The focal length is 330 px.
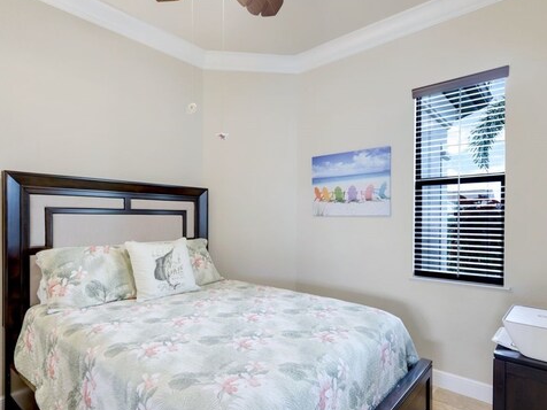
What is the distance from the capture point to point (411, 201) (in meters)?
2.67

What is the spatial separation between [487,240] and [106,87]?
317 cm

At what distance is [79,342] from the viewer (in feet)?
5.00

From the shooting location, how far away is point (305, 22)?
9.37ft

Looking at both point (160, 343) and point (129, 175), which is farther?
point (129, 175)

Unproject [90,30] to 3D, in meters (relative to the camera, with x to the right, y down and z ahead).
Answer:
(-1.45, -1.37, 2.67)

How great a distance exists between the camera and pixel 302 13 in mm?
2734

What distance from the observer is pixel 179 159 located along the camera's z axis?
326 cm

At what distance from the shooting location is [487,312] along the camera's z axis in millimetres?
2288

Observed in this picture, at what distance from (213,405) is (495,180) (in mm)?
2349

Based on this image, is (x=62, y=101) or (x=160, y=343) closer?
(x=160, y=343)

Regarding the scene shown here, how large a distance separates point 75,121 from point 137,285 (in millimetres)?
1366

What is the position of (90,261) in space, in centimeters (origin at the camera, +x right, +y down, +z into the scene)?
(-122, 38, 218)

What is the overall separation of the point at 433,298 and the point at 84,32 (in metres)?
3.42

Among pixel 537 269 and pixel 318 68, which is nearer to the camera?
pixel 537 269

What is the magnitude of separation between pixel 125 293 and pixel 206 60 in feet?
7.98

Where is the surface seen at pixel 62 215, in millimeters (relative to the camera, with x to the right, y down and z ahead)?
(-1508, 78, 2360)

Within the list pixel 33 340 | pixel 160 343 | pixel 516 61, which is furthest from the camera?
pixel 516 61

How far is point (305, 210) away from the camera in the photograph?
3.37m

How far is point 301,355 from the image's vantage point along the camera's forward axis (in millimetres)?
1340

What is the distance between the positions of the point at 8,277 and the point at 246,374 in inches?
73.1

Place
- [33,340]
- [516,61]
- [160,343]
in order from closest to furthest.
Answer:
[160,343]
[33,340]
[516,61]

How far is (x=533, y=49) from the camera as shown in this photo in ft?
7.20
